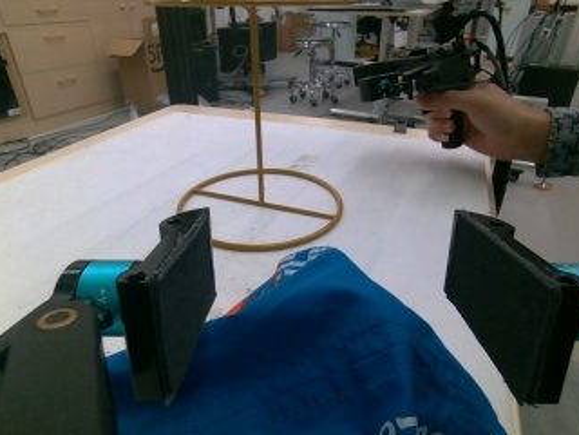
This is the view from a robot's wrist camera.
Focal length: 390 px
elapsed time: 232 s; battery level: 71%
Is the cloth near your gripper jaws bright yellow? No, it's blue.
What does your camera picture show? It shows a blue cloth and a gold-coloured metal stand on a white table, with my gripper jaws in front and a person's hand holding a black device on the right.
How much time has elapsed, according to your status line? 232 s
At what distance from the camera does the surface at 301,89 appear? In cm, please. Don't use digits. three hundred forty-two centimetres
How far is the blue cloth at 335,361 from me, looking through this camera? In cm, please. Don't use digits. sixteen centimetres
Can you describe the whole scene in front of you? A blue cloth with some white markings lies on a white table between my two black gripper jaws, and a gold-coloured metal stand with a round base is behind it. On the right, a person's hand holds a black handheld device. The background looks like a workshop or lab, with stools, drawers and a cardboard box.
I'm wondering how far the surface at 225,379 is from the blue cloth at 335,361. In cm, please. Don't use digits. five centimetres
